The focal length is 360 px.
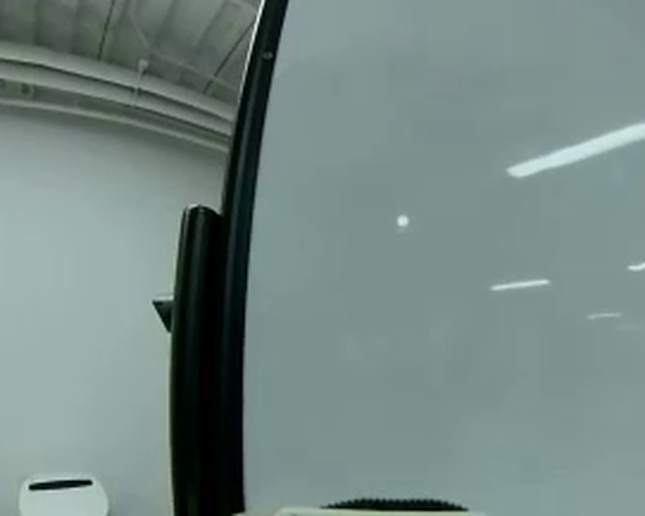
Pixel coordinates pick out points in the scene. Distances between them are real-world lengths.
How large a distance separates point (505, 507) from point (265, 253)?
0.591 ft

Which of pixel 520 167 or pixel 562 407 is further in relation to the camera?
pixel 520 167

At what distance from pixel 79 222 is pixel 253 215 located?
7.573 ft

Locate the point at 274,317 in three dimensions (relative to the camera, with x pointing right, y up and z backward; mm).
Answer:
(-25, -30, -184)

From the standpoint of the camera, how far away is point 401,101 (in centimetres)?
20.7

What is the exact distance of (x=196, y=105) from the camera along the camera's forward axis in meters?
2.17

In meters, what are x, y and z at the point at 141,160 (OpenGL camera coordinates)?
(-1.158, 0.659, -2.341)

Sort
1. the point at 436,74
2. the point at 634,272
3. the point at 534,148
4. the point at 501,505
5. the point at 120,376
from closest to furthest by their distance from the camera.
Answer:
the point at 501,505 < the point at 634,272 < the point at 534,148 < the point at 436,74 < the point at 120,376

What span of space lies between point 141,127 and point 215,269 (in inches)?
96.42

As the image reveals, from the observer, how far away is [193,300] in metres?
0.20

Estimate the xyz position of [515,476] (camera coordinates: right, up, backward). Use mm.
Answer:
(91, -101, -132)

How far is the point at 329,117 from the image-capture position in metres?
0.21

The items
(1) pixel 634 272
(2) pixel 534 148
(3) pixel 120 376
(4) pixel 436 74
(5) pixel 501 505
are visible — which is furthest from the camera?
(3) pixel 120 376

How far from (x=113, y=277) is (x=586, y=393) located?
2.37 metres

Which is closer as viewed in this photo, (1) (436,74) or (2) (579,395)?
(2) (579,395)

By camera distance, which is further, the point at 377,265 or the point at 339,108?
the point at 339,108

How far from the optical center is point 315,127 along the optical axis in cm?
21.4

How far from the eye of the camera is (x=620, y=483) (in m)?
0.12

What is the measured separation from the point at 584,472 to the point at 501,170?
0.540 ft

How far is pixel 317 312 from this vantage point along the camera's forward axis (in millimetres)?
180

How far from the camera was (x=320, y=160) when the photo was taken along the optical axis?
0.676ft

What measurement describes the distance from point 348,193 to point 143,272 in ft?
7.42

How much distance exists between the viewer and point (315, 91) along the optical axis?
222mm
